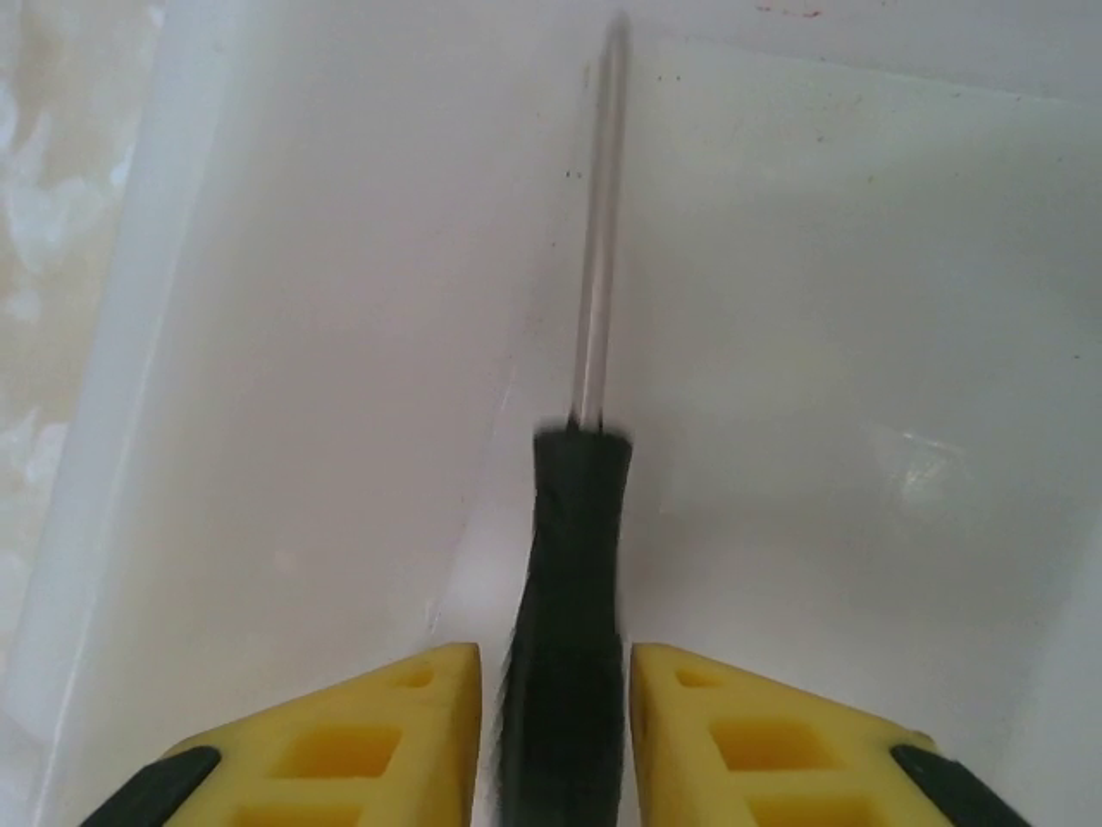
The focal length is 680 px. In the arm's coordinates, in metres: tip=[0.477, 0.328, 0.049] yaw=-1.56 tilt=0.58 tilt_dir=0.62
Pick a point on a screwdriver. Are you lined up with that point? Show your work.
Screwdriver: pixel (569, 571)
Spot straight below the gripper: (559, 673)
Offset right in the picture ≈ 0.000 m
Offset up in the picture ≈ 0.013 m
Picture right, in the arm's axes = (cos(yaw), sin(yaw)) = (cos(-1.56), sin(-1.56)) = (0.011, -1.000)
Picture up, in the arm's axes = (-sin(yaw), cos(yaw)) = (1.000, 0.011)
Move = offset right · picture right + offset up · picture up = 0.000 · (0.011, -1.000) + 0.013 · (1.000, 0.011) = (0.013, 0.000) m
New position = tip + move = (0.477, 0.328) + (0.013, 0.000) = (0.490, 0.328) m
Distance to move = √(0.013² + 0.000²) = 0.013 m
Lined up (within 0.02 m)? 0.013 < 0.02, so yes
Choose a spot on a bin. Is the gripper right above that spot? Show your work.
Bin: pixel (827, 345)
Spot straight below the gripper: (559, 673)
Offset right in the picture ≈ 0.037 m
Offset up in the picture ≈ 0.049 m
Picture right, in the arm's axes = (cos(yaw), sin(yaw)) = (cos(-1.56), sin(-1.56)) = (0.011, -1.000)
Picture up, in the arm's axes = (-sin(yaw), cos(yaw)) = (1.000, 0.011)
Move = offset right · picture right + offset up · picture up = 0.037 · (0.011, -1.000) + 0.049 · (1.000, 0.011) = (0.049, -0.036) m
New position = tip + move = (0.477, 0.328) + (0.049, -0.036) = (0.526, 0.292) m
Distance to move = √(0.049² + (-0.036)²) = 0.061 m
Lined up (within 0.02 m)? 0.061 ≥ 0.02, so no
